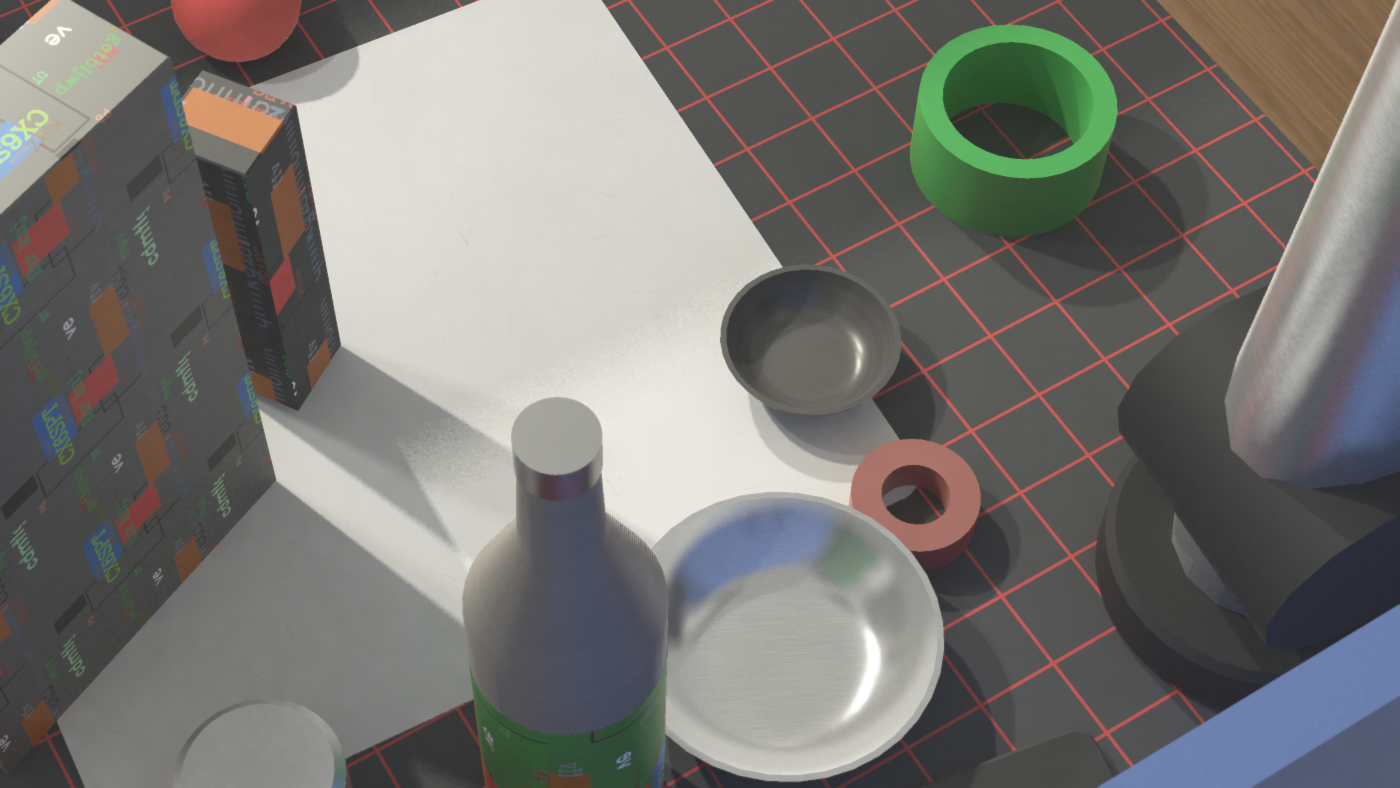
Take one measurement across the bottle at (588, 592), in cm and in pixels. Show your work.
Actual size ≈ 7.4 cm
Edges: (463, 592), (667, 592)
Size in pixels = 667 − 463 = 204 px
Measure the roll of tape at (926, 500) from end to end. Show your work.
Actual size ≈ 6.2 cm
Edges: (871, 453), (971, 538)
Size in pixels = √((971 − 871)² + (538 − 453)²) = 131 px
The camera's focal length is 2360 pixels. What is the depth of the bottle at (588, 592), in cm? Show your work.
Distance = focal length × actual size / size in pixels = 2360 × 7.4 / 204 = 85.6 cm
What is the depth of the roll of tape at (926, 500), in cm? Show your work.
Distance = focal length × actual size / size in pixels = 2360 × 6.2 / 131 = 111.7 cm
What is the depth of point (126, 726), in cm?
104.1
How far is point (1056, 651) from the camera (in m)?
1.073
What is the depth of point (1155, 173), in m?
1.223
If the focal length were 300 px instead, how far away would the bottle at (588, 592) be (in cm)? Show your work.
Distance = focal length × actual size / size in pixels = 300 × 7.4 / 204 = 10.9 cm
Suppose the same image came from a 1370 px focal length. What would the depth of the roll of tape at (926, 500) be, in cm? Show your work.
Distance = focal length × actual size / size in pixels = 1370 × 6.2 / 131 = 64.8 cm
